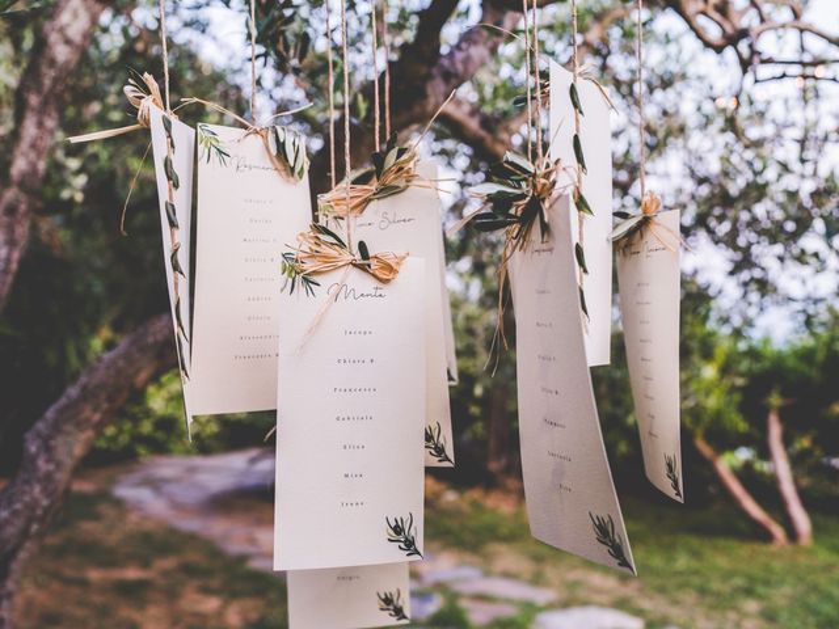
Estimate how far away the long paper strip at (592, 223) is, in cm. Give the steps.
Edge pixels: (577, 78), (591, 367)
True span ≈ 29.4 cm
Span in pixels = √((591 - 577)² + (367 - 78)²) = 289 px
Focal length ≈ 720 px
Distance = focal length × true span / span in pixels = 720 × 29.4 / 289 = 73.2 cm
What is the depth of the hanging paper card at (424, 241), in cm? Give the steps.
Edge pixels: (420, 161), (449, 466)
True span ≈ 35.5 cm
Span in pixels = √((449 - 420)² + (466 - 161)²) = 306 px
Distance = focal length × true span / span in pixels = 720 × 35.5 / 306 = 83.5 cm
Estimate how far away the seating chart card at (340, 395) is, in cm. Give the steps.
Edge pixels: (350, 269), (348, 567)
True span ≈ 29.0 cm
Span in pixels = √((350 - 348)² + (567 - 269)²) = 298 px
Distance = focal length × true span / span in pixels = 720 × 29.0 / 298 = 70.1 cm
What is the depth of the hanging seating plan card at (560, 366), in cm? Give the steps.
Edge pixels: (564, 196), (633, 574)
True span ≈ 35.1 cm
Span in pixels = √((633 - 564)² + (574 - 196)²) = 384 px
Distance = focal length × true span / span in pixels = 720 × 35.1 / 384 = 65.8 cm
